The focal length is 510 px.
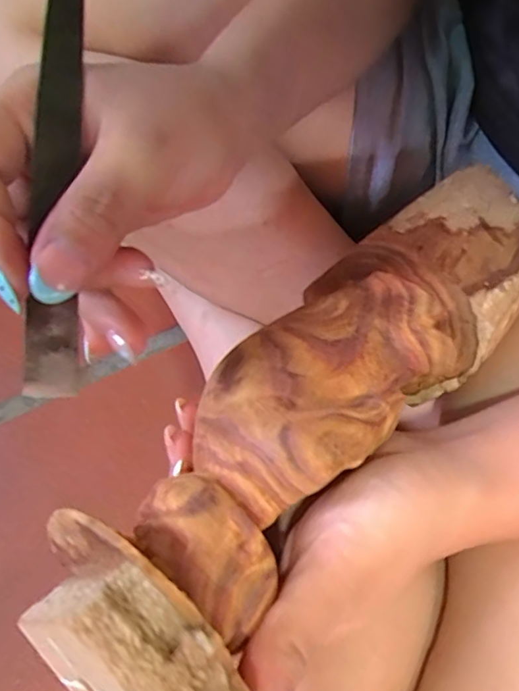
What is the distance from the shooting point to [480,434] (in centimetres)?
20.7

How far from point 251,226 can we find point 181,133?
0.139 meters

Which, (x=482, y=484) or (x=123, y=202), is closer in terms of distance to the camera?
(x=123, y=202)

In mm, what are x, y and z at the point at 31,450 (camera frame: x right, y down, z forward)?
(-163, 75, 367)

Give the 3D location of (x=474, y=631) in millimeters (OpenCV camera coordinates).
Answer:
(80, 106, 192)

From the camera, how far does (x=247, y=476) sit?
0.162 m

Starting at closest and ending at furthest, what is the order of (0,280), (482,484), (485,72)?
1. (0,280)
2. (482,484)
3. (485,72)

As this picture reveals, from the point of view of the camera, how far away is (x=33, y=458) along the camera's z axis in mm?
366

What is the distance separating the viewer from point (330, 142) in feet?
1.149

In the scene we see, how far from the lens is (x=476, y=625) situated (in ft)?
0.635

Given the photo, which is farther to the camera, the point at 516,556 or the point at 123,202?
the point at 516,556

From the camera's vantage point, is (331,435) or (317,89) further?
(317,89)

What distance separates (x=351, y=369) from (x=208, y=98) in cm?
11.2

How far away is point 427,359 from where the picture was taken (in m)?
0.222

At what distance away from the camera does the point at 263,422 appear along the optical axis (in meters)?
0.165

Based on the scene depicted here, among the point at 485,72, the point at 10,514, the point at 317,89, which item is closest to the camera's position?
the point at 317,89

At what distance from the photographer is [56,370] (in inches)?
5.97

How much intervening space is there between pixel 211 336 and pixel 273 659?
0.795 feet

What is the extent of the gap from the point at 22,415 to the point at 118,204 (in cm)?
27.5

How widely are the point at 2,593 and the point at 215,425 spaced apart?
0.811ft

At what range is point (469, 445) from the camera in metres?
0.202

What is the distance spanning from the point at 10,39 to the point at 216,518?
306mm

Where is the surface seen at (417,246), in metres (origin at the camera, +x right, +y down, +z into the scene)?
(0.071, -0.045, 0.228)
